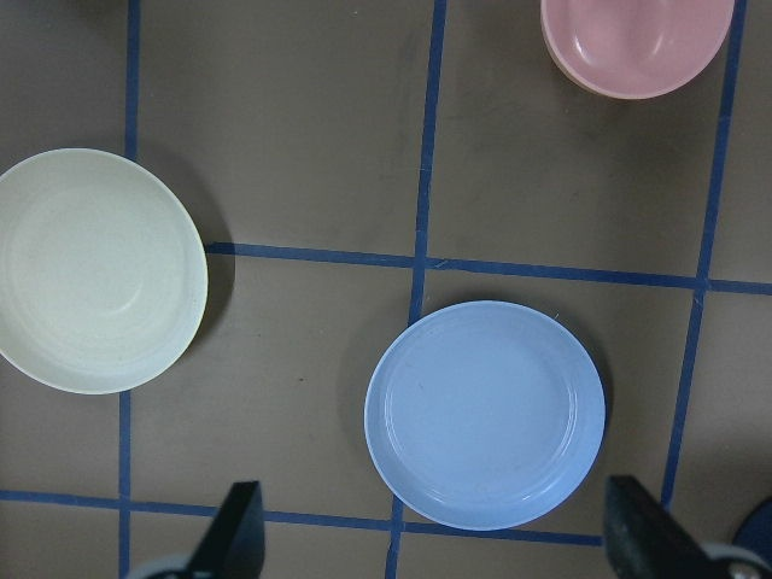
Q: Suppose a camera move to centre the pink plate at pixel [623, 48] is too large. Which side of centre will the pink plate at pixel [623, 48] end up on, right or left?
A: left
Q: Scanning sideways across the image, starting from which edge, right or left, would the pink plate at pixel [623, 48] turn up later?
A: left
